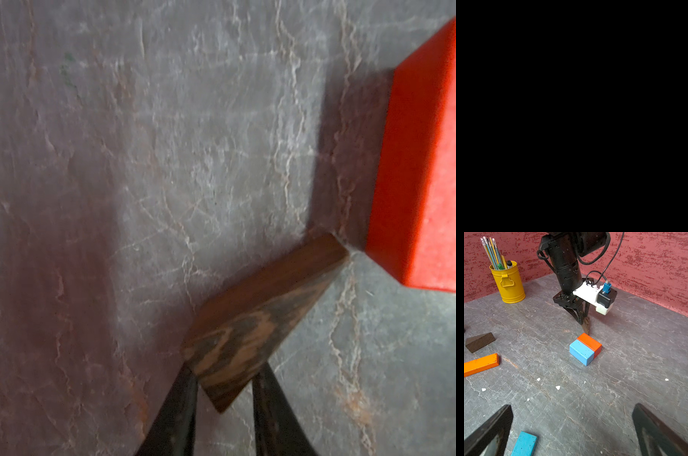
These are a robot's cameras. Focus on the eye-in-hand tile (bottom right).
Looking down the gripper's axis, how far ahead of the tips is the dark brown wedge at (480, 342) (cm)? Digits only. 23.4
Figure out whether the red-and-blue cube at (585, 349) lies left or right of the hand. right
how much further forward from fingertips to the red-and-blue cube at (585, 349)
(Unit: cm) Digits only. 20.0
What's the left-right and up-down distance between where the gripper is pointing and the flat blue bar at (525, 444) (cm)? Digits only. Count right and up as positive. -7.1, -13.5
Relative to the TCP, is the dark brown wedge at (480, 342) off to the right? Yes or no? no
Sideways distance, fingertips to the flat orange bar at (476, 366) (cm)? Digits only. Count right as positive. -22.0
